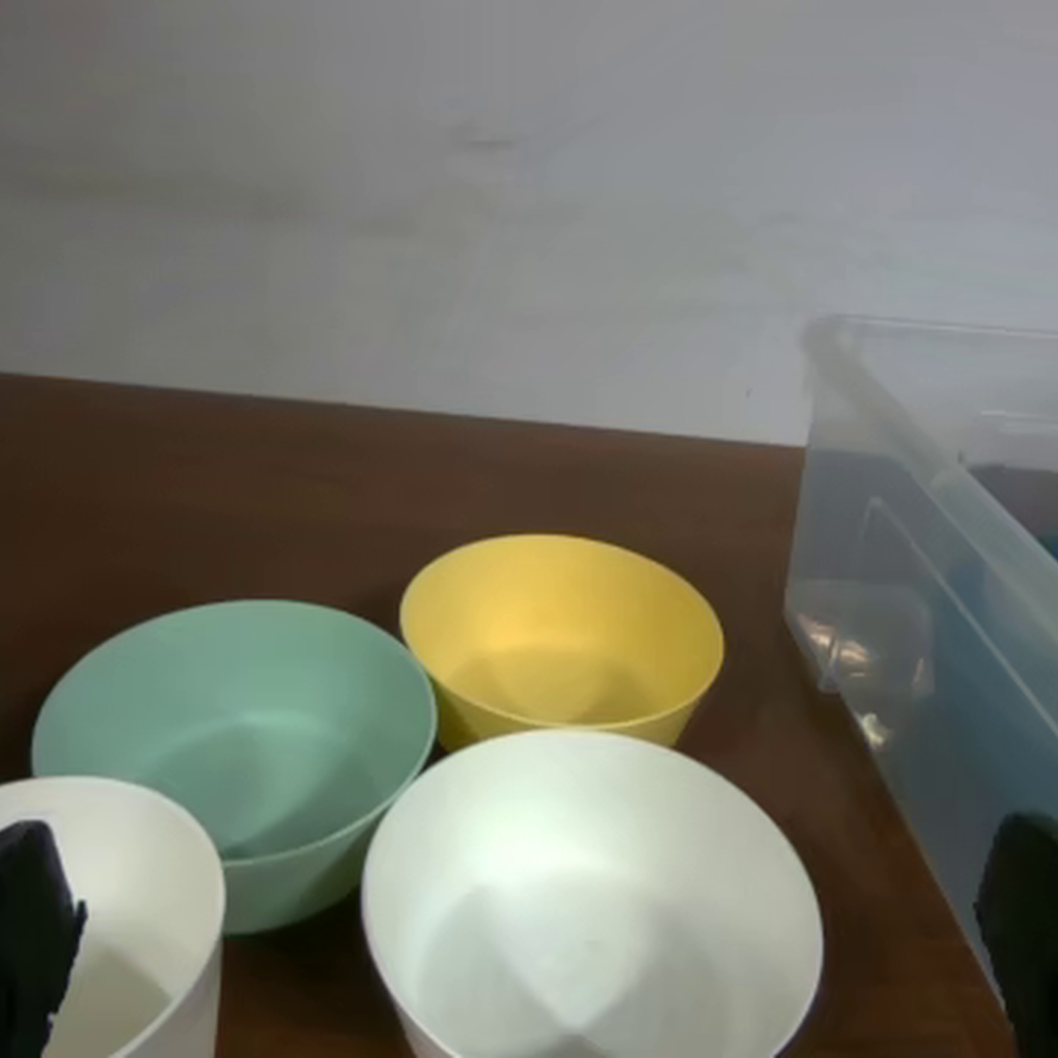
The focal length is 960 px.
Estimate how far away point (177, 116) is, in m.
0.540
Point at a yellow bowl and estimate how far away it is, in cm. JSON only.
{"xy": [565, 636], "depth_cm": 40.9}
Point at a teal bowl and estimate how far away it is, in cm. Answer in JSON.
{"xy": [251, 706], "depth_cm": 34.8}
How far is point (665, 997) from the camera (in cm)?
26.8
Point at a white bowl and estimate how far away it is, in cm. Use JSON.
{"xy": [598, 915], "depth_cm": 28.9}
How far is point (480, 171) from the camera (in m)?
0.552
